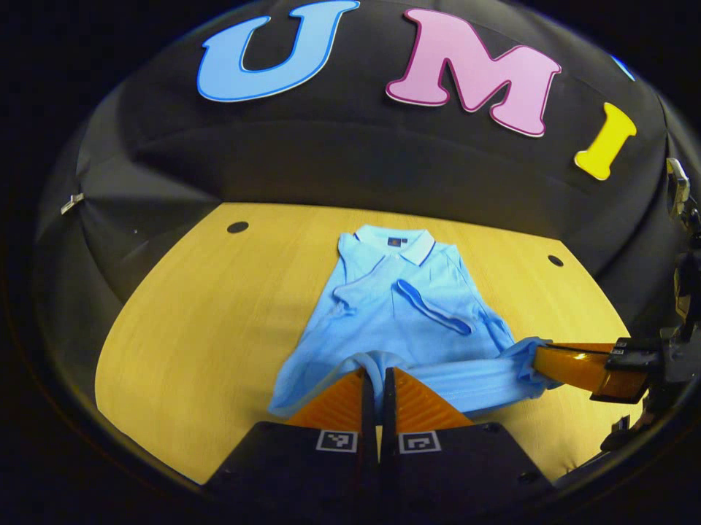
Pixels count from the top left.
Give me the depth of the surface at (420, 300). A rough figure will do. Approx. 33cm
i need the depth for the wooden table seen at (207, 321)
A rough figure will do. Approx. 29cm
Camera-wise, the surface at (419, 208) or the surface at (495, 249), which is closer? The surface at (495, 249)
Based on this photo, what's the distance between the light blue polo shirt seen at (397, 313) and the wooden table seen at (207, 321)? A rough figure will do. Approx. 29cm
